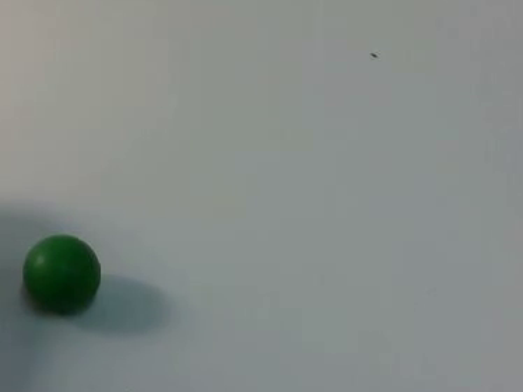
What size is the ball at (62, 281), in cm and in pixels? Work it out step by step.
True size: about 4.6 cm
Opposite edges: (62, 234), (62, 315)
Apparent size = 315 - 234 = 81 px
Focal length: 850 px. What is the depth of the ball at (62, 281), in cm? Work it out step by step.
Depth = focal length * true size / apparent size = 850 * 4.6 / 81 = 48.3 cm
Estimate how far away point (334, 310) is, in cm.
49.0
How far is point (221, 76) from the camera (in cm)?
64.9
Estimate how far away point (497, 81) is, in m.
0.65
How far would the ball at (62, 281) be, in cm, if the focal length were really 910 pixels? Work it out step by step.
Depth = focal length * true size / apparent size = 910 * 4.6 / 81 = 51.7 cm
